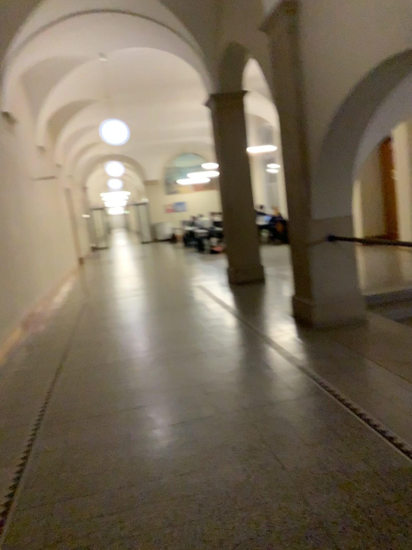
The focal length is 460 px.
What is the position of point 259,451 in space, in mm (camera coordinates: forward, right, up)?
(2641, 314, -1044)

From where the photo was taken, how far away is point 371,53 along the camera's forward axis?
3486 millimetres

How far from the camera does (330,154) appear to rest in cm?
449

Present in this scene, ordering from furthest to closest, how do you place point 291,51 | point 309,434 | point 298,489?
point 291,51, point 309,434, point 298,489

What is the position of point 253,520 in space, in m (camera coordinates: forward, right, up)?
(2.08, 0.22, -1.13)

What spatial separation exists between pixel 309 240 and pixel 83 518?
3450 mm

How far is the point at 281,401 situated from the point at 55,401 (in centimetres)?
181

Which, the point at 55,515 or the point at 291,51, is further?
the point at 291,51

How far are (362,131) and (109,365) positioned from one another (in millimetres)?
3304

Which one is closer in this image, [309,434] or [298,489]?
[298,489]

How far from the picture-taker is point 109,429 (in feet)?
10.3

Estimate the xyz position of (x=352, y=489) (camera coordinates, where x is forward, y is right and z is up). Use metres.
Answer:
(2.20, 0.70, -1.06)

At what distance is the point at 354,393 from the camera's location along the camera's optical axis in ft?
10.7

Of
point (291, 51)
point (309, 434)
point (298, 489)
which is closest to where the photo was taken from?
point (298, 489)

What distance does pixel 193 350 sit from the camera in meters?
4.68

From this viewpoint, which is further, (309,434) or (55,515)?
(309,434)

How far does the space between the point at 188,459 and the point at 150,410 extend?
793 millimetres

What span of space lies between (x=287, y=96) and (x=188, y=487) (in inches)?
156

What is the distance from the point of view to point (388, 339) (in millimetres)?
4289

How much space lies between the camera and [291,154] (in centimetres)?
495

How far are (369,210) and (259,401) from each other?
2.58 meters

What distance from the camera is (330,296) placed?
490 cm

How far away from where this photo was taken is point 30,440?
3.10 meters
